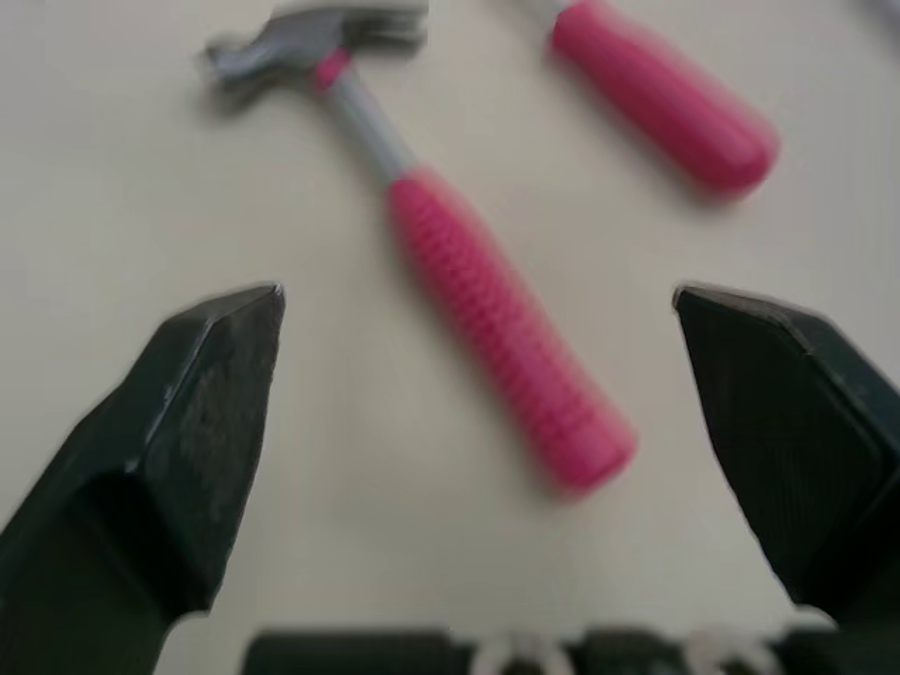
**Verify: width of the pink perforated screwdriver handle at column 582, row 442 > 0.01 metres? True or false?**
True

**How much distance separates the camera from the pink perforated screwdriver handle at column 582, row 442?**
0.131 metres

